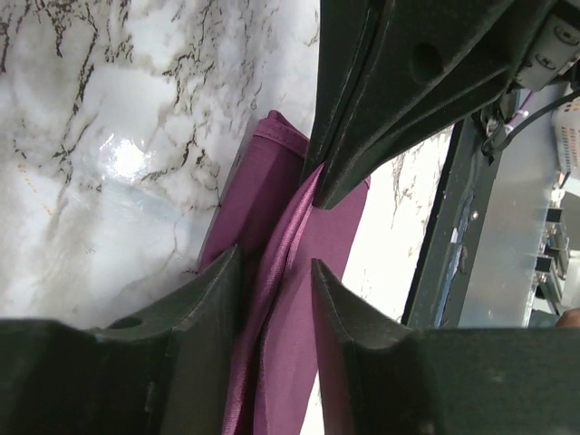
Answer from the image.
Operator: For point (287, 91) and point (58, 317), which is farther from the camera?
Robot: point (287, 91)
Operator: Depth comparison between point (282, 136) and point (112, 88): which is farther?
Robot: point (282, 136)
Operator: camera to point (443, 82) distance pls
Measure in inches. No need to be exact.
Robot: about 4 inches
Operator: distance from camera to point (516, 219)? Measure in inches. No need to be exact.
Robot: about 22 inches
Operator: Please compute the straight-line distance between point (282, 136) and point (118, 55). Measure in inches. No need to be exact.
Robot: about 3 inches
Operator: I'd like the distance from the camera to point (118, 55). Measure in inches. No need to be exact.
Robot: about 5 inches
